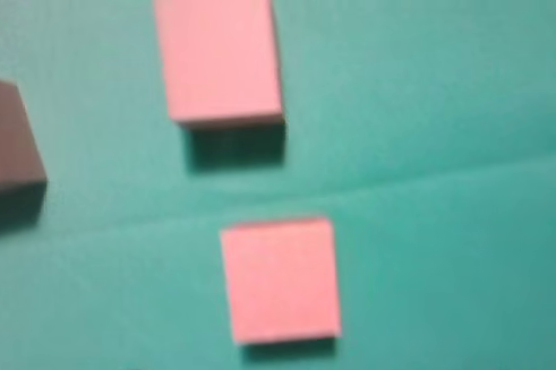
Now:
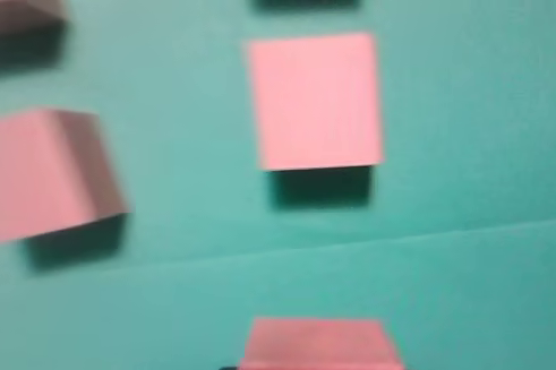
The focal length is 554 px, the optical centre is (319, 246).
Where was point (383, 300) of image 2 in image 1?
hidden
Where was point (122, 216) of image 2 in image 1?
[42, 186]
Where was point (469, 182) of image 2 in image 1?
[379, 139]
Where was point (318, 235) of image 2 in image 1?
[237, 197]
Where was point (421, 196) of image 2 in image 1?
[334, 154]
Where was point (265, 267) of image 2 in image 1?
[186, 232]
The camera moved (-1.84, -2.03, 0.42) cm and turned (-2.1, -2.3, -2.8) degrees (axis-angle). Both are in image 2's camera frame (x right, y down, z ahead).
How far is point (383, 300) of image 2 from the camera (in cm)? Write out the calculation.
Match in image 1: hidden, so can't triangulate
Estimated depth ≈ 18.5 cm
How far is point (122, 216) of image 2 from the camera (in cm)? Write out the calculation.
Match in image 1: (42, 186)
Lens distortion: small
Corrected for the turn = (42, 186) rotated by (2.1, 2.3, 2.8) degrees = (72, 154)
Disparity in y = 154 - 216 = -62 px
Pixels from centre = 154 - 246 = -92 px
Depth = (focal length * move down - pixels from centre * move ahead) / disparity = (554 * (-2.03) - (-92) * 0.42) / (-62) = (-1124.62 - (-38.64)) / (-62) = -1085.98 / (-62) = 17.5 cm
